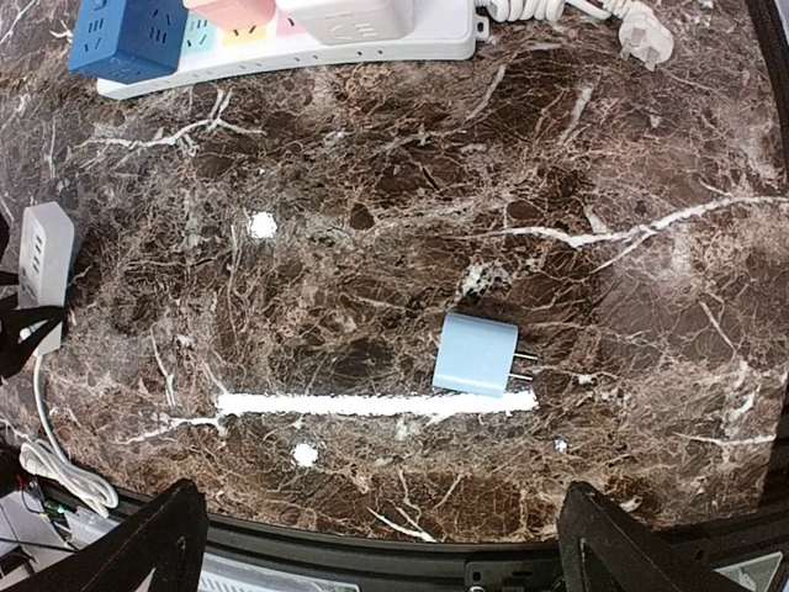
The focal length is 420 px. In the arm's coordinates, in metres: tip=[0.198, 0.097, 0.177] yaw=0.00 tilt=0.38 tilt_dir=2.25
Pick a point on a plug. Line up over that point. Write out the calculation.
Plug: pixel (645, 40)
Where the gripper would land: (448, 352)
Gap right in the picture ≈ 0.117 m
Gap up in the picture ≈ 0.181 m
Picture right, in the arm's axes = (cos(yaw), sin(yaw)) = (cos(0.00), sin(0.00)) = (1.000, 0.000)
Picture up, in the arm's axes = (-sin(yaw), cos(yaw)) = (0.000, 1.000)
Move = gap right * picture right + gap up * picture up = 0.117 * (1.000, 0.000) + 0.181 * (0.000, 1.000) = (0.117, 0.181) m
Goal = tip + move = (0.198, 0.097) + (0.117, 0.181) = (0.315, 0.278) m
Distance to move = sqrt(0.117^2 + 0.181^2) = 0.216 m
Lined up already (within 0.02 m)? 0.216 >= 0.02, so no
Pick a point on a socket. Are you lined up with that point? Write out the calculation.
Socket: pixel (47, 228)
Where the gripper would land: (448, 352)
Gap right in the picture ≈ -0.315 m
Gap up in the picture ≈ 0.082 m
Picture right, in the arm's axes = (cos(yaw), sin(yaw)) = (cos(0.00), sin(0.00)) = (1.000, 0.000)
Picture up, in the arm's axes = (-sin(yaw), cos(yaw)) = (0.000, 1.000)
Move = gap right * picture right + gap up * picture up = -0.315 * (1.000, 0.000) + 0.082 * (0.000, 1.000) = (-0.315, 0.082) m
Goal = tip + move = (0.198, 0.097) + (-0.315, 0.082) = (-0.117, 0.179) m
Distance to move = sqrt((-0.315)^2 + 0.082^2) = 0.325 m
Lined up (within 0.02 m)? 0.325 >= 0.02, so no
